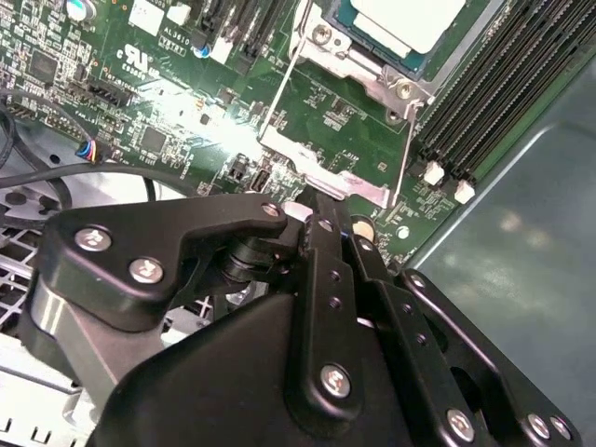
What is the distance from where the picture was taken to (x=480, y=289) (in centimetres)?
20.5

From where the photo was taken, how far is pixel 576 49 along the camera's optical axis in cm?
16.9

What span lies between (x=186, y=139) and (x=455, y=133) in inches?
5.48

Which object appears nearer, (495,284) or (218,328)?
(218,328)

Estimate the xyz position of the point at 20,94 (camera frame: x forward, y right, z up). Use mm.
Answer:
(180, -137, 63)

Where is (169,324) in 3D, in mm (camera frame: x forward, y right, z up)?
(150, -52, -42)

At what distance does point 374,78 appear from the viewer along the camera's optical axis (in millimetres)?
173

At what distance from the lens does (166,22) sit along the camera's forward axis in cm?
16.7

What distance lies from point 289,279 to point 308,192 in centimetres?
6.1

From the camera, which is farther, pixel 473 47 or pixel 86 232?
pixel 473 47

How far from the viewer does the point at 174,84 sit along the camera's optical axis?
7.09 inches

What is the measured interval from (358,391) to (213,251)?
5.4cm

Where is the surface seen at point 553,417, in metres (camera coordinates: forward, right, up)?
(0.085, 0.060, -0.046)

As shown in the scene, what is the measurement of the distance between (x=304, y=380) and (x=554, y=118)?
7.40 inches

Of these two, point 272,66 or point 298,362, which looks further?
point 272,66

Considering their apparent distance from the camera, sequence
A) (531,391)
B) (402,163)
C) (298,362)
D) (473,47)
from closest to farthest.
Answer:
(298,362), (531,391), (473,47), (402,163)

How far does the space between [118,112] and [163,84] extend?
0.029m

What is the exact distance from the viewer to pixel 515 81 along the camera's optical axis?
17.5cm

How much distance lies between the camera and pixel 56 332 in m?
0.070

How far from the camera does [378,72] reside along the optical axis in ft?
0.561

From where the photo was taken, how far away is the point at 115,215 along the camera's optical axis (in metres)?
0.078

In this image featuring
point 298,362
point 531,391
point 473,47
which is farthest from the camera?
point 473,47

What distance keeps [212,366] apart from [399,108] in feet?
0.518
